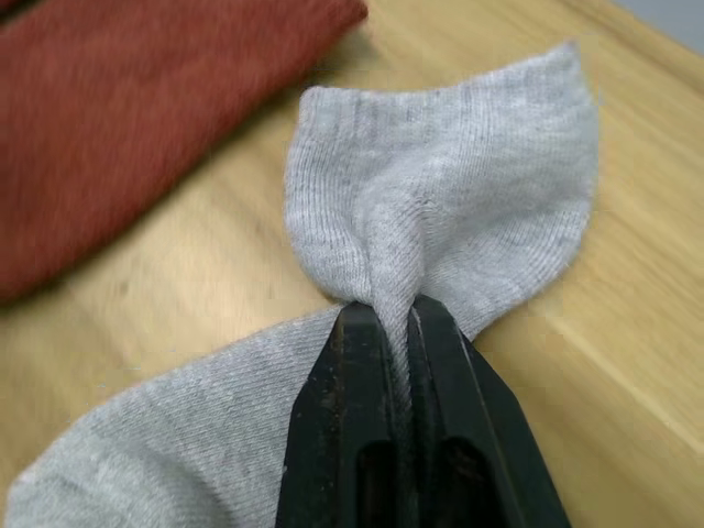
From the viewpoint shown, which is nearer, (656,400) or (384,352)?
(384,352)

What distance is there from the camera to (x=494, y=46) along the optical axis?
15.7 cm

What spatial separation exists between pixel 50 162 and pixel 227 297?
0.069 meters

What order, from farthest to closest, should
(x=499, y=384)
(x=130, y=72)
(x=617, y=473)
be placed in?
(x=130, y=72), (x=617, y=473), (x=499, y=384)

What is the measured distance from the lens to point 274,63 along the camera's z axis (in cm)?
13.6

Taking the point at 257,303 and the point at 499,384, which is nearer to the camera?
the point at 499,384

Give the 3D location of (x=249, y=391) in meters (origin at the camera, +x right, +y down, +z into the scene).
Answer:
(-0.021, 0.026, 0.087)

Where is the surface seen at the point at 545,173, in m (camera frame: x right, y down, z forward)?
(0.048, -0.022, 0.106)

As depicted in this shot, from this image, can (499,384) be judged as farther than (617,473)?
No

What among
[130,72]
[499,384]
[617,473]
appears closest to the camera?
[499,384]

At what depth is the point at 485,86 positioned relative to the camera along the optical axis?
0.380ft

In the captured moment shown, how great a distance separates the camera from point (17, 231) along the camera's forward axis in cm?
11.5

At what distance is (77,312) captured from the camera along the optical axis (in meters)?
0.113

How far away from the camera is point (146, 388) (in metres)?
0.088

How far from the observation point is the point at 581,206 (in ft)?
0.361

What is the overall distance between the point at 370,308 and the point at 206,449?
1.67 inches

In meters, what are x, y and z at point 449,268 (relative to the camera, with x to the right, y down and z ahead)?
(0.023, 0.002, 0.102)

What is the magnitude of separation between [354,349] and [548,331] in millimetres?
62

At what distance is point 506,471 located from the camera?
2.22 inches

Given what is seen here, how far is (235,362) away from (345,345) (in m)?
0.029

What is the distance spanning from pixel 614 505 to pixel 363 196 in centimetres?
9.2

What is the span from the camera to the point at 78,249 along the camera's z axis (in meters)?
0.117
